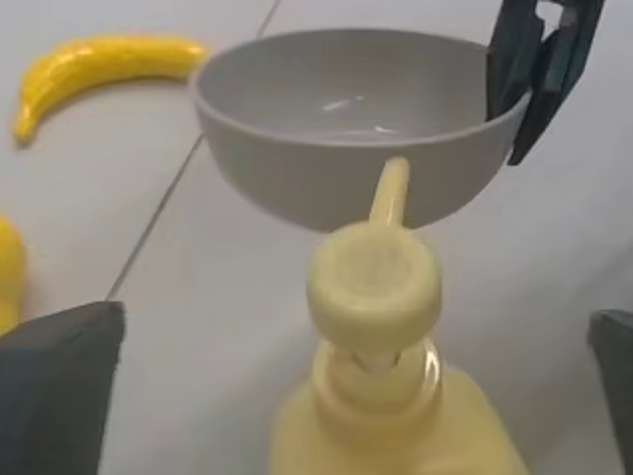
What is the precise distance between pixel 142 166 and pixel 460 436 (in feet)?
1.127

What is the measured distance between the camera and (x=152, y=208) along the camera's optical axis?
45.4cm

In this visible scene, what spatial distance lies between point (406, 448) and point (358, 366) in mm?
28

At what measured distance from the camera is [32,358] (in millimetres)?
74

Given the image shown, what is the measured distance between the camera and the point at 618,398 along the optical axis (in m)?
0.094

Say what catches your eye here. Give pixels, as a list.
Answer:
- bowl [346,128]

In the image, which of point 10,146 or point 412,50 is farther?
point 10,146

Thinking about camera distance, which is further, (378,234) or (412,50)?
(412,50)

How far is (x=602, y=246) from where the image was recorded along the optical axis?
0.415 m

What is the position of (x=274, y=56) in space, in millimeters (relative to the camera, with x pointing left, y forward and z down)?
(17, 325, -73)

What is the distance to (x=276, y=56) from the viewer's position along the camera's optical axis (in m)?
0.326

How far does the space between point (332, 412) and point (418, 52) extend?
0.657 ft

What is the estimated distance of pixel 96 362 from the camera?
88mm

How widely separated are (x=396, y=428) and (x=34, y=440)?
114 mm

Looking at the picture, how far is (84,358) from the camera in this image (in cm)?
8.3

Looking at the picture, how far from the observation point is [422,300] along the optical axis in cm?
14.6

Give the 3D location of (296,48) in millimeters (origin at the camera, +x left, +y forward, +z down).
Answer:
(8, 331, -78)
